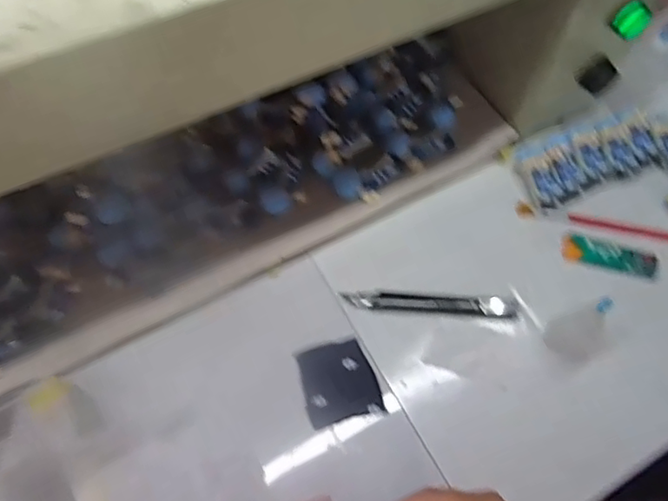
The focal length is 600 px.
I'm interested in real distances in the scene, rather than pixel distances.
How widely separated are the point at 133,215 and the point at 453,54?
13.18 inches

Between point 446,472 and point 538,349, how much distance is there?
123mm

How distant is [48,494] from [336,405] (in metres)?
0.203

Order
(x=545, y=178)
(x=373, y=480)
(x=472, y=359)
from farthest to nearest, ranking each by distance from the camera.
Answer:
(x=545, y=178) → (x=472, y=359) → (x=373, y=480)

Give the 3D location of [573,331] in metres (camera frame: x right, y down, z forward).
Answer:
(0.196, 0.065, 0.488)

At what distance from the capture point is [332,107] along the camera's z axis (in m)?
0.538

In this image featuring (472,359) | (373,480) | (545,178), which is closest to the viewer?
(373,480)

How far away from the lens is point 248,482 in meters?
0.412

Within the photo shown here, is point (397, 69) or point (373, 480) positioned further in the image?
point (397, 69)

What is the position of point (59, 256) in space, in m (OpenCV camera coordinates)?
(-0.216, 0.004, 0.477)

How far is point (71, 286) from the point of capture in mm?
473

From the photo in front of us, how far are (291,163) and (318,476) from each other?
10.06 inches

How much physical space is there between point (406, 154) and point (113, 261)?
265 millimetres

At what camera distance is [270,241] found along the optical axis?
0.518 meters

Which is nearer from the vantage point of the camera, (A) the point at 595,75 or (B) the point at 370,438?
(B) the point at 370,438

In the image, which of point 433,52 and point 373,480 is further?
point 433,52

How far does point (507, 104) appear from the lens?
552mm

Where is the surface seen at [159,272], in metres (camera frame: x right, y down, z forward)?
(-0.141, 0.017, 0.489)

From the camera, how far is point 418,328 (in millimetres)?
485

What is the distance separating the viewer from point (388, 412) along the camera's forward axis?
18.04 inches

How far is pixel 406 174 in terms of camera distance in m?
0.532

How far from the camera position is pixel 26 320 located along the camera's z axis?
0.458 meters
